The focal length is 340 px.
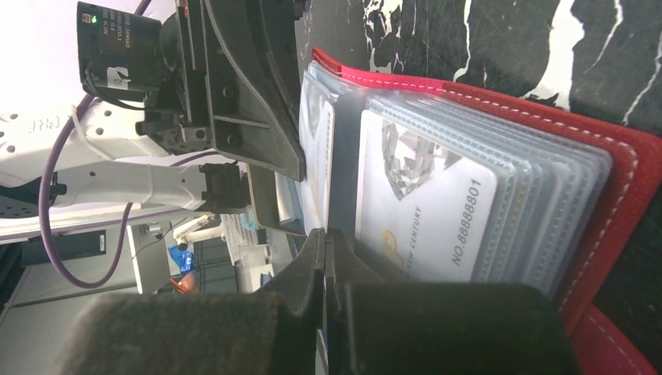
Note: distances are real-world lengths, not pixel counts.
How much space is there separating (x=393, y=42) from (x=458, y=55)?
0.161 feet

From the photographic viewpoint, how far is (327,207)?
138mm

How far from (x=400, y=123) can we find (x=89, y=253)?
122.6 cm

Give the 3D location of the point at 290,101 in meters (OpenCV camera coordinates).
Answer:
(-0.022, -0.048, 0.183)

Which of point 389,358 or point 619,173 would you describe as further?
point 619,173

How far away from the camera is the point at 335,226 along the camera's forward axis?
138mm

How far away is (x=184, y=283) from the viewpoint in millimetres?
2673

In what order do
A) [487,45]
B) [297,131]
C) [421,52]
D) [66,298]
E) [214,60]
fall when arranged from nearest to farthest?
1. [487,45]
2. [421,52]
3. [297,131]
4. [214,60]
5. [66,298]

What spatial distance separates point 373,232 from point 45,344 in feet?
12.20

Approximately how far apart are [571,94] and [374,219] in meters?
0.07

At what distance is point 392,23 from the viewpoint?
15.6 centimetres

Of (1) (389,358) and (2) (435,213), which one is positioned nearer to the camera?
(1) (389,358)

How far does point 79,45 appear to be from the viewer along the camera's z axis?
221 mm

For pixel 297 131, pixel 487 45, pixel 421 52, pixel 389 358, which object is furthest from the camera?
pixel 297 131

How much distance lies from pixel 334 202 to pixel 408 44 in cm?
7.6

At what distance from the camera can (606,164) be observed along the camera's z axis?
70mm

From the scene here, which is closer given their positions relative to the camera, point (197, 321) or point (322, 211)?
point (197, 321)

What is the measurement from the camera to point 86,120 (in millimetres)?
321

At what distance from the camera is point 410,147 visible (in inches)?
3.83

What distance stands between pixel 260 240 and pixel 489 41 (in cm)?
112.7

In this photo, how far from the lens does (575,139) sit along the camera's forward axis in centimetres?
7.9

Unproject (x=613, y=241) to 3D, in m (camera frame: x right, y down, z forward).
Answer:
(0.062, 0.011, 0.074)

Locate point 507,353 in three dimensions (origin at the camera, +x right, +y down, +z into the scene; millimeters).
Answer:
(16, 15, 31)
